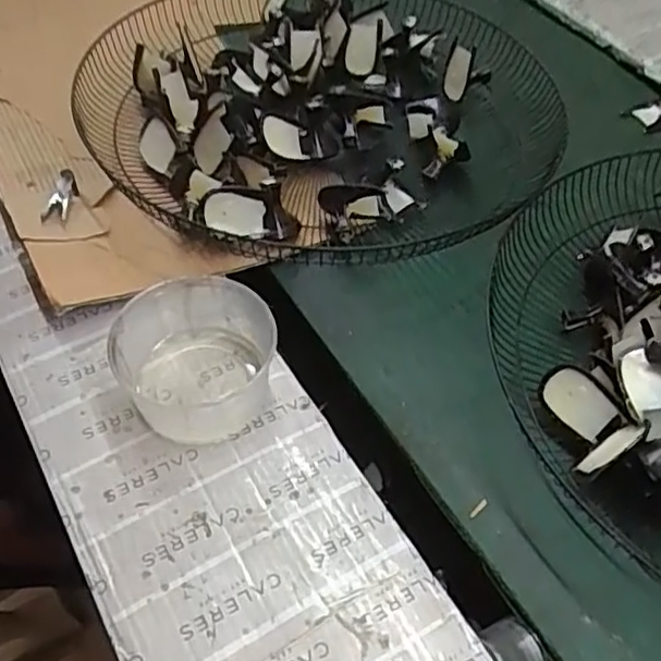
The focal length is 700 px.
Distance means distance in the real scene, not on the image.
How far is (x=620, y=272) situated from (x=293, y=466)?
1.070ft

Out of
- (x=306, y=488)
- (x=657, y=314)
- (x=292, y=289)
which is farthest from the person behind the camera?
(x=292, y=289)

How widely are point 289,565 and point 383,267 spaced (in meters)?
0.27

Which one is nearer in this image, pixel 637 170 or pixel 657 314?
pixel 657 314

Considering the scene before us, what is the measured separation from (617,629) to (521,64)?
0.61m

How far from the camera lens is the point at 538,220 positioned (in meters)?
0.65

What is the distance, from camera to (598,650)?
1.491 feet

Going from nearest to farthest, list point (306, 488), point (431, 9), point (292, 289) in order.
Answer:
point (306, 488) < point (292, 289) < point (431, 9)

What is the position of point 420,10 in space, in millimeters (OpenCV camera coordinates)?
(111, -392, 864)

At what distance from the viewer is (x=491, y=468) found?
0.53 m

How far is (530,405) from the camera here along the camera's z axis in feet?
1.80

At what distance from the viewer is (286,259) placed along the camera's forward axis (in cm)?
62.8

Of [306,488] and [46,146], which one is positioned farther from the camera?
[46,146]

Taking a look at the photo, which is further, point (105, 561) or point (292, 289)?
point (292, 289)

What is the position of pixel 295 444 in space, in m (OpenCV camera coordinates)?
(-0.026, 0.086, 0.523)

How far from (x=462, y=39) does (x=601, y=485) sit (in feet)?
1.85

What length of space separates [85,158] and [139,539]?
1.348 feet

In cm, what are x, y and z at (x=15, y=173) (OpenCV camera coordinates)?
(-31.2, -15.5, 69.9)

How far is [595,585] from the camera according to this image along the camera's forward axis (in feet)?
1.57

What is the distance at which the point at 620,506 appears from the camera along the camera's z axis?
499 millimetres

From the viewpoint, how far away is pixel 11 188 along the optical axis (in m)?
0.68

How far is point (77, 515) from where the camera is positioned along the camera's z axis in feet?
1.58

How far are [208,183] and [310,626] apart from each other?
0.38 m
